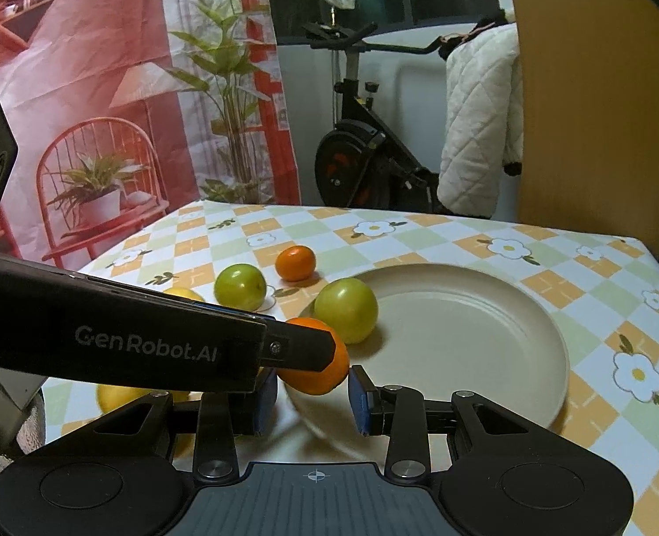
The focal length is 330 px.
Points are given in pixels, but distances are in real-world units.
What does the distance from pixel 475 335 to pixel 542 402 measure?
8.2 cm

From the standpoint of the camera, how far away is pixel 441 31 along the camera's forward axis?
99.2 centimetres

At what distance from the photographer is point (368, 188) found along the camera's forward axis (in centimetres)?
131.1

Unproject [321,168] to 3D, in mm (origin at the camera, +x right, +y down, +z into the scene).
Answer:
(-36, -467, 1500)

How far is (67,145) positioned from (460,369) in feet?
3.564

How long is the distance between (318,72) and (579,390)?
1.696 metres

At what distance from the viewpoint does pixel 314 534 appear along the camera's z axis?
39mm

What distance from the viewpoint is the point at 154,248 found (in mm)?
485

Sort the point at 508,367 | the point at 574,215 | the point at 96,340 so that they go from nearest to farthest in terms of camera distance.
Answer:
1. the point at 96,340
2. the point at 508,367
3. the point at 574,215

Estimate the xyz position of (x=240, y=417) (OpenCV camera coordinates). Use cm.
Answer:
(-2.6, 4.3, 8.6)

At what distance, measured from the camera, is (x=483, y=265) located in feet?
1.076

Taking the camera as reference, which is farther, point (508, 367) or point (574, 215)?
point (574, 215)

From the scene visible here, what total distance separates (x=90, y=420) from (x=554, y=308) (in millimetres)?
413

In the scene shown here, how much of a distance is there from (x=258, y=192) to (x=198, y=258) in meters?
0.795

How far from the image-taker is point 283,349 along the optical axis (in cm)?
10.8

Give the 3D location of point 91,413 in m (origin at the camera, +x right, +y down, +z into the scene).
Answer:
(-0.196, 0.115, 0.198)

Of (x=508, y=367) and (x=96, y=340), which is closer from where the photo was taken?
(x=96, y=340)

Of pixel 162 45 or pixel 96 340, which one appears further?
pixel 162 45

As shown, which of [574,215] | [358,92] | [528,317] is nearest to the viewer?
[528,317]

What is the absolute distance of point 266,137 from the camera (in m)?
1.113

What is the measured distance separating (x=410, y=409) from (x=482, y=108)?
29.61 inches

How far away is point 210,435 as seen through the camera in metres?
0.066

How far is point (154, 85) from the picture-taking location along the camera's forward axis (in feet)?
2.640
